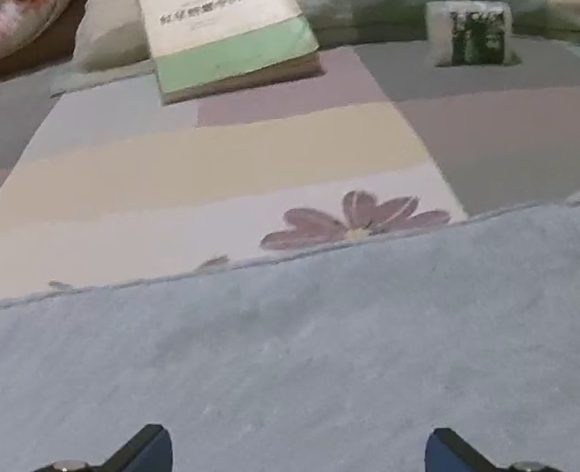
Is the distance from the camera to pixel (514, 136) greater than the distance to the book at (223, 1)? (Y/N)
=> N
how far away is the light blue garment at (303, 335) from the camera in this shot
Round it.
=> Approximately 0.28 meters
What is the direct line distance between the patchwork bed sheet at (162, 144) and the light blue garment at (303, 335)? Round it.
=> Approximately 0.27 meters
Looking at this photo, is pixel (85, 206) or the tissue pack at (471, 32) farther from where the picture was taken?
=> The tissue pack at (471, 32)
